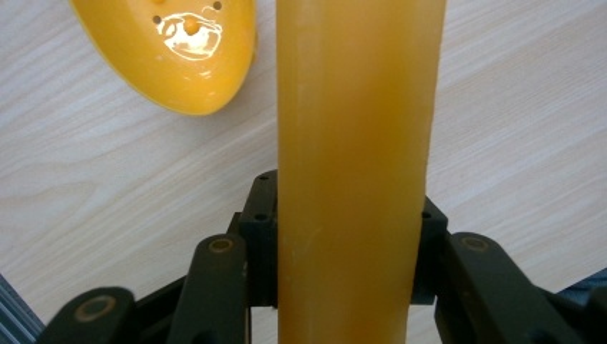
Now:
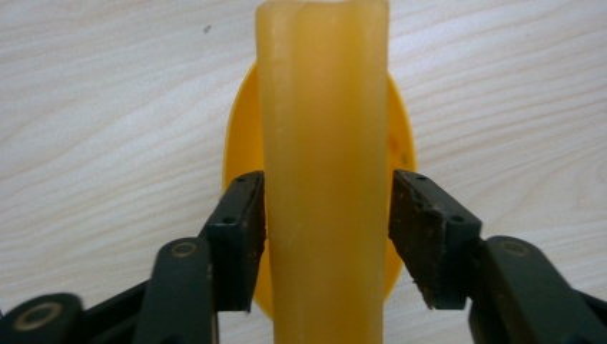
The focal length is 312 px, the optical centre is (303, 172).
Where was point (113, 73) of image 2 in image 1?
out of view
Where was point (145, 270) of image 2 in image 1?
[64, 132]
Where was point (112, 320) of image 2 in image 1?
on the gripper
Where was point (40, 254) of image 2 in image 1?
out of view
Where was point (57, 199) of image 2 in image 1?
out of view
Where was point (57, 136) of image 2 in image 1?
out of view
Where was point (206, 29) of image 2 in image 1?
out of view
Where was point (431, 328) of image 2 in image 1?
hidden
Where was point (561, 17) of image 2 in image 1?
out of view
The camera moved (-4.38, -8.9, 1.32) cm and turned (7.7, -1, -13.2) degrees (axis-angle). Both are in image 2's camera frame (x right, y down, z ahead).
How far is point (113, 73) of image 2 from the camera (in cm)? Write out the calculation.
In image 1: out of view, so can't triangulate
Depth by eye ~ 17.3 cm
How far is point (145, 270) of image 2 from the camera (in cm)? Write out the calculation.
In image 1: (64, 132)
Lens distortion: small
With the camera's turn undone = (64, 132) rotated by (-7.7, 1, 13.2) degrees = (87, 123)
Disparity in y = 123 - 270 = -147 px
Pixels from centre = 123 - 172 = -49 px
Depth = (focal length * move down - pixels from centre * move ahead) / disparity = (312 * (-8.9) - (-49) * 1.32) / (-147) = (-2776.8 - (-64.68)) / (-147) = -2712.12 / (-147) = 18.4 cm
